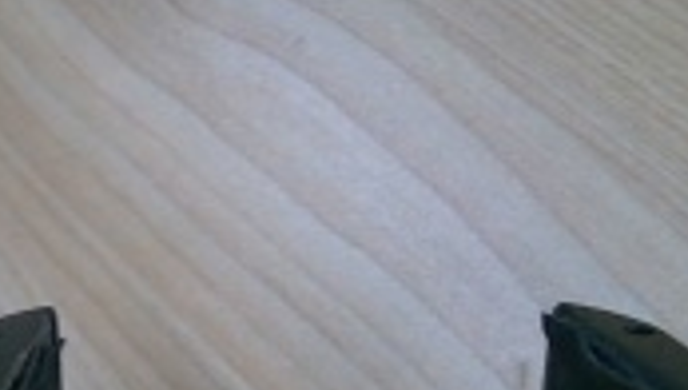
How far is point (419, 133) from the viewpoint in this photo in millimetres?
159

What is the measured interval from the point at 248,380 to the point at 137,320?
2.2cm

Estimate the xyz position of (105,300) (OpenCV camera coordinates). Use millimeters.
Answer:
(-40, 18, 142)

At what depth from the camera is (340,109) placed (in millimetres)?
161

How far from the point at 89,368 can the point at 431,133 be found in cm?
7.2

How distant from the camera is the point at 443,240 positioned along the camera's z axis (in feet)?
0.485

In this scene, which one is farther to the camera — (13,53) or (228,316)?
(13,53)

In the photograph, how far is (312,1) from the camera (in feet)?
0.571

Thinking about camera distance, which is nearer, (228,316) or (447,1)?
(228,316)

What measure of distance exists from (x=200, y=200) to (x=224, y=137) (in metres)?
0.014

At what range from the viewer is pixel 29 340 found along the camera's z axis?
0.088m

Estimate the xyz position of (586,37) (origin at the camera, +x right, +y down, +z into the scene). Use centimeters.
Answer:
(4.3, -2.8, 16.9)

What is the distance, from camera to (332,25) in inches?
6.74

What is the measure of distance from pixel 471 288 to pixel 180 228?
5.0 centimetres

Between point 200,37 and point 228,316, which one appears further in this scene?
point 200,37

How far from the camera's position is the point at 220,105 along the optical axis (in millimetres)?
162

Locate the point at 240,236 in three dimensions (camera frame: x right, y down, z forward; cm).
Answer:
(-1.8, 0.7, 14.8)

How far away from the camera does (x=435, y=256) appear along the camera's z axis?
0.146 meters

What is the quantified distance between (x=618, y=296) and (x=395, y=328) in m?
0.036

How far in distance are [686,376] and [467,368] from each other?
5.6cm

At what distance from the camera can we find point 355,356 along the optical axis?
0.137 metres
